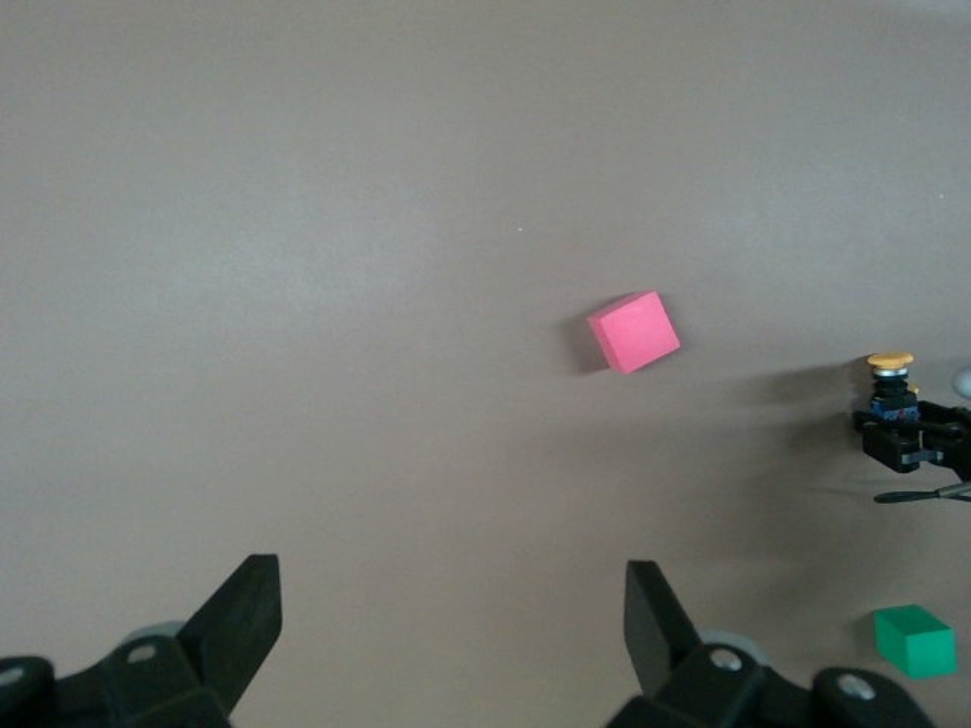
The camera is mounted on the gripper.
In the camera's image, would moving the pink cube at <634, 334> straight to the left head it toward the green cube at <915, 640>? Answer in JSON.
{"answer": "no"}
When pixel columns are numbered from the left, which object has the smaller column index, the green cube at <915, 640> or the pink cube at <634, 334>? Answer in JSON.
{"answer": "the pink cube"}
